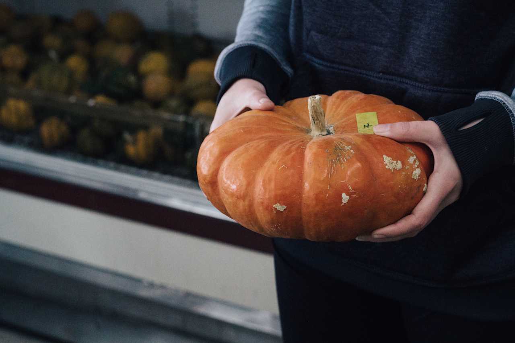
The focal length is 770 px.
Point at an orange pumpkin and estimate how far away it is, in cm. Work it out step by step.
Position in the image: (314, 169)
Endpoints: (196, 171), (431, 165)
Size in pixels = sqrt((431 - 196)^2 + (171 - 165)^2) = 235 px
Physical size: about 27.0 cm
Depth = focal length * physical size / size in pixels = 770 * 27.0 / 235 = 88.5 cm
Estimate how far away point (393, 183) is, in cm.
86.0
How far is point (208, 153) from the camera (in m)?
0.918
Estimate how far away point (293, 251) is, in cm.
103.8
